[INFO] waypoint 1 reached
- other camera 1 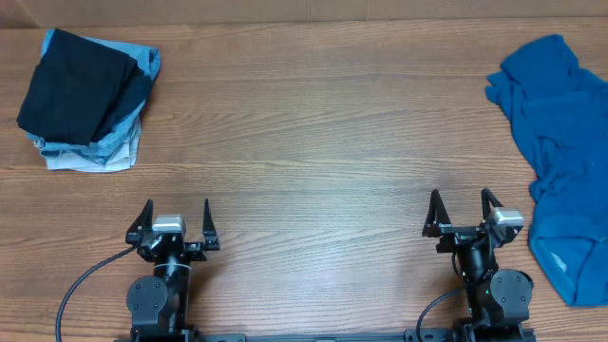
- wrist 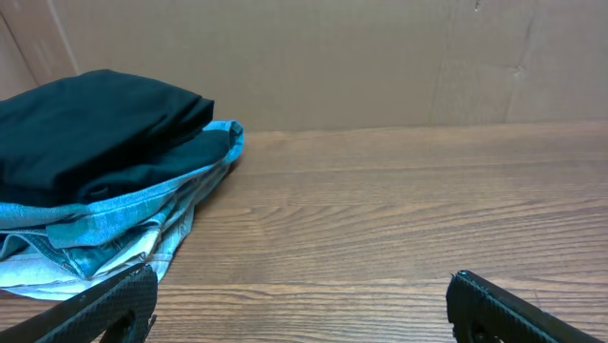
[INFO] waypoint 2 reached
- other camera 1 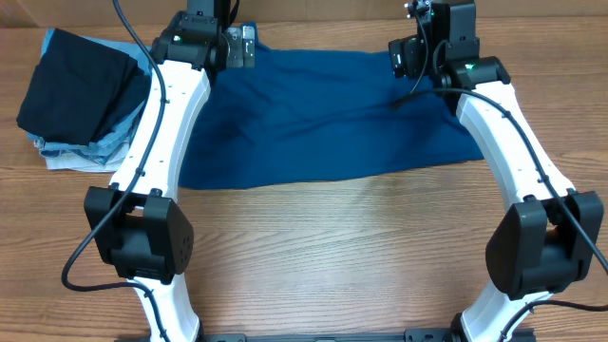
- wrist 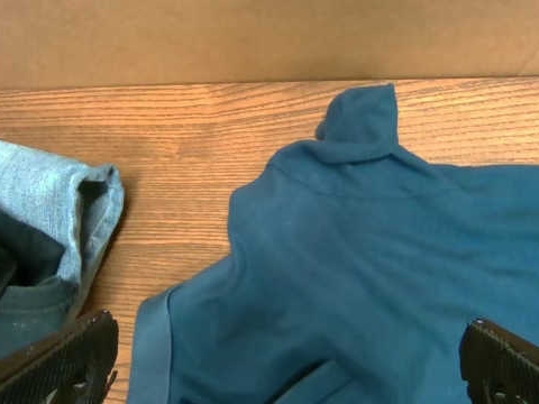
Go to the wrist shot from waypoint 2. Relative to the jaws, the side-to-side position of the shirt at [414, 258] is 99mm right.
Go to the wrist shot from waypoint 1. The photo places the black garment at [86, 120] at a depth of 299mm.
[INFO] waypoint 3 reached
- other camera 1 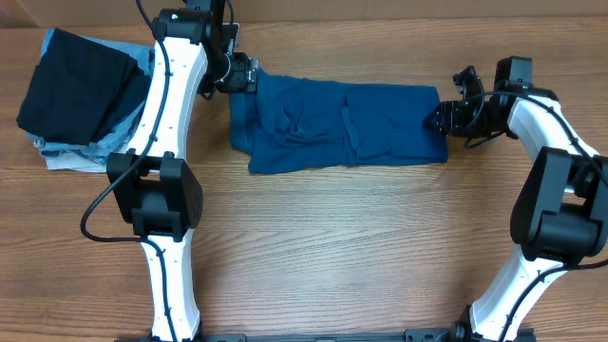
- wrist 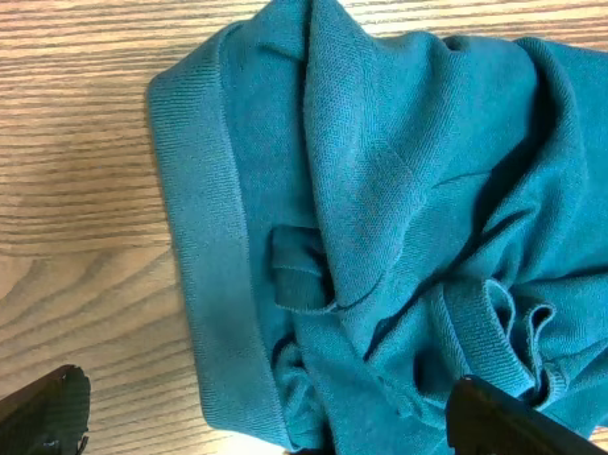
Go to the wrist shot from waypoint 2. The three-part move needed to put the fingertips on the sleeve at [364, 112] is 61mm right, 5mm up and 240mm forward.
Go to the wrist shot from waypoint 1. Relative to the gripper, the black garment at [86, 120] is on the left.
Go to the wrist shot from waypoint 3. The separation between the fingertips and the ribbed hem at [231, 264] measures 112mm.
